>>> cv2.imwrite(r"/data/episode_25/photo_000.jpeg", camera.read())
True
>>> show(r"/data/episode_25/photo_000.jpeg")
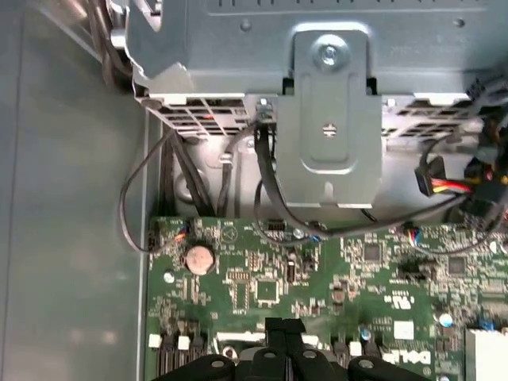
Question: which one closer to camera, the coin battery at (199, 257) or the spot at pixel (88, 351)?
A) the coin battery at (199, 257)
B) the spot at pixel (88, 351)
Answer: B

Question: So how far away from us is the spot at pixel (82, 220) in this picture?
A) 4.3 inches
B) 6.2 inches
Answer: B

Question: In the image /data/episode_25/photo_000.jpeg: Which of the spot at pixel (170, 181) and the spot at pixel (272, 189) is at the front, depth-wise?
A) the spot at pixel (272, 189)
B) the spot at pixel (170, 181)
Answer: A

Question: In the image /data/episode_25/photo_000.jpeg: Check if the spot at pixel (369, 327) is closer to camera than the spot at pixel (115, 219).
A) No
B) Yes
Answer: A

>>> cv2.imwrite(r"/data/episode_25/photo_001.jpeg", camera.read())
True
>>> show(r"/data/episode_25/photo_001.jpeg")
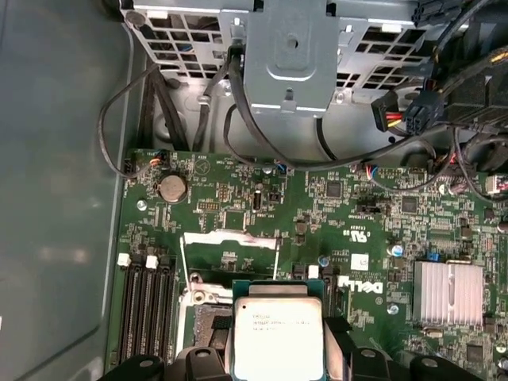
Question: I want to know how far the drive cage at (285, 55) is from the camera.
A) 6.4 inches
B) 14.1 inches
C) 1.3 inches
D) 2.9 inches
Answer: A

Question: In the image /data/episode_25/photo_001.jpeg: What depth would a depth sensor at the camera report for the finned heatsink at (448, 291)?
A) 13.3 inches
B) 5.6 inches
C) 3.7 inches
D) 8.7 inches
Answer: D

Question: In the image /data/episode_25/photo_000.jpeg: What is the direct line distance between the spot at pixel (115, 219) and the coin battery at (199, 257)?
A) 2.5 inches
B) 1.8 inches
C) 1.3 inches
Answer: A

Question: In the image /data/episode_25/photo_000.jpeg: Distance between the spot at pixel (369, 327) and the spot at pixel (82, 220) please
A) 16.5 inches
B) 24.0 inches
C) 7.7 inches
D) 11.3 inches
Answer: C

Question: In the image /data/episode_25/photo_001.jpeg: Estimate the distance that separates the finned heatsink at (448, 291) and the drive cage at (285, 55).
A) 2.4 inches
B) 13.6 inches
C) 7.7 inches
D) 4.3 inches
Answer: C

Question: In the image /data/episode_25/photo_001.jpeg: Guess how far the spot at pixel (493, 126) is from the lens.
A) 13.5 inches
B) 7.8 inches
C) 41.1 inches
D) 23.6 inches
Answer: B

